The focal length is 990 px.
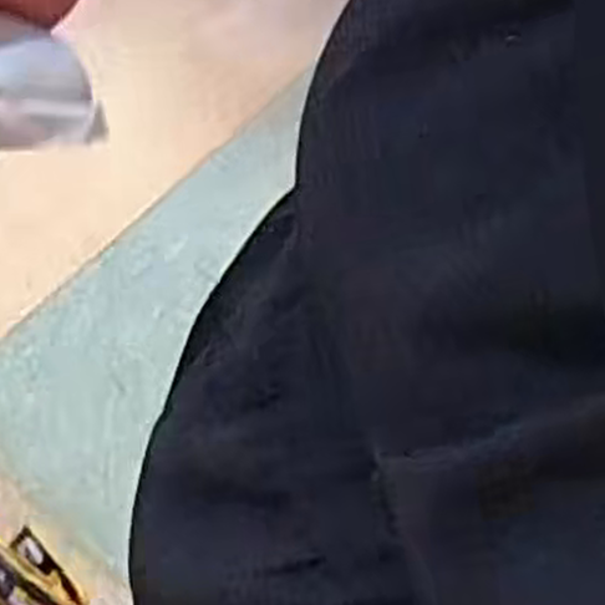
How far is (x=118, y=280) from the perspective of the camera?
1.59 metres

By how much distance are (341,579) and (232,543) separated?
5.0cm

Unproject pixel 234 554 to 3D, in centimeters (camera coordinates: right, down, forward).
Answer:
(-2.4, 8.8, 35.8)

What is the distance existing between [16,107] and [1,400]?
3.976 ft

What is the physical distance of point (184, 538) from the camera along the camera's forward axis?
402 millimetres

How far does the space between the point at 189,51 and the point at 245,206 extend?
0.26m

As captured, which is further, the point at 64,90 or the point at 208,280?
the point at 208,280

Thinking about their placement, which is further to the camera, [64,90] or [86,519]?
[86,519]

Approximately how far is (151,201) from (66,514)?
1.953 feet

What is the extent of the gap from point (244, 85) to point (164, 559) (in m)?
1.37

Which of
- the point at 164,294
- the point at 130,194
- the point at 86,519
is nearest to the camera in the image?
the point at 86,519

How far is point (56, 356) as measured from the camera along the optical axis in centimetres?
152.4

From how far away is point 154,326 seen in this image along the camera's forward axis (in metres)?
1.54

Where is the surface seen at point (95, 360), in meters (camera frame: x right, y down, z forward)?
(-0.314, 0.085, 1.520)

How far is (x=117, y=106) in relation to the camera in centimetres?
161.4

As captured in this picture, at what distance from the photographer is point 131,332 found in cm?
154.7

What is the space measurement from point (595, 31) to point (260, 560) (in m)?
0.20

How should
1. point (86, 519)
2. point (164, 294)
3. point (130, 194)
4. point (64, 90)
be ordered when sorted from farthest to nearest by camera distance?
point (130, 194), point (164, 294), point (86, 519), point (64, 90)

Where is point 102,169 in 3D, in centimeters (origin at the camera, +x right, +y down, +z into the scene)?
(-33.8, -22.6, 167.7)

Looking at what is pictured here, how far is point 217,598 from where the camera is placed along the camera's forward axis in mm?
364

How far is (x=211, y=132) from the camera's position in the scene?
1.75 metres

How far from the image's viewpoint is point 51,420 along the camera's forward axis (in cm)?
146.6

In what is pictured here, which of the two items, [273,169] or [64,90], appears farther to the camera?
[273,169]
